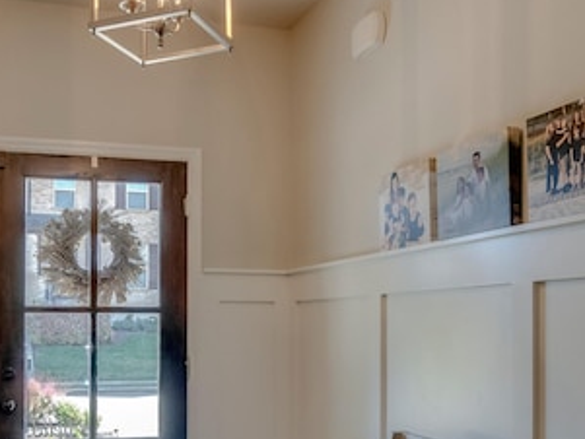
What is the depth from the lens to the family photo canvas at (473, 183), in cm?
223.2
